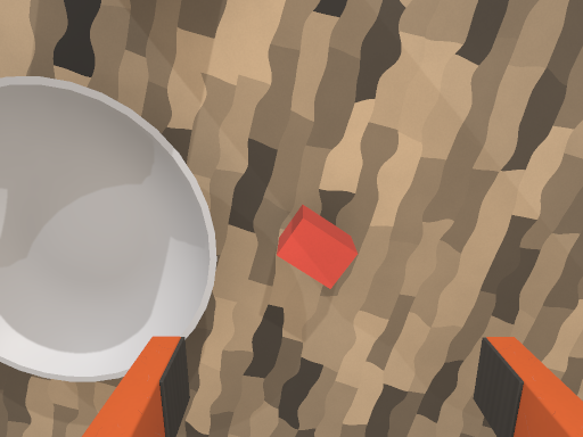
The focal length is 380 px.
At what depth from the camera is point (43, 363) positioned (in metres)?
0.18

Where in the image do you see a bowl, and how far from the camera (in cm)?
[93,233], 19.0 cm

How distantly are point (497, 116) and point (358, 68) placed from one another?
67mm

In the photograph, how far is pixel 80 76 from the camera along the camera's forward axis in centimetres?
17.3

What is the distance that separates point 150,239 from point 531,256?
19.1 centimetres

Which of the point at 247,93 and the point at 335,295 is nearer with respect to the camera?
the point at 247,93

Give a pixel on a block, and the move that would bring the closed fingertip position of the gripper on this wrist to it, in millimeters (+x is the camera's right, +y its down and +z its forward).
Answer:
[317,247], offset (1, -25, 71)

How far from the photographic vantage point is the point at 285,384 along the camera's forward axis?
218 millimetres

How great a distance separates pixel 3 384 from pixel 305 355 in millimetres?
175

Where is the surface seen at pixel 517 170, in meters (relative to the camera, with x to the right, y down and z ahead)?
(0.107, -0.023, 0.181)

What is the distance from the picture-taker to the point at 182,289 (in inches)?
7.28

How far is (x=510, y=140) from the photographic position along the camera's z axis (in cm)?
17.7

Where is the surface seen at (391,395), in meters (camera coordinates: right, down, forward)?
(0.057, 0.101, 0.218)

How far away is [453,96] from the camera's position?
172mm

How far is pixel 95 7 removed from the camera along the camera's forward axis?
0.17m

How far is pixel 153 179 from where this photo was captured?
7.02 inches

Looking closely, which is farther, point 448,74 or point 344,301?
point 344,301

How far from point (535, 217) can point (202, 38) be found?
178 millimetres
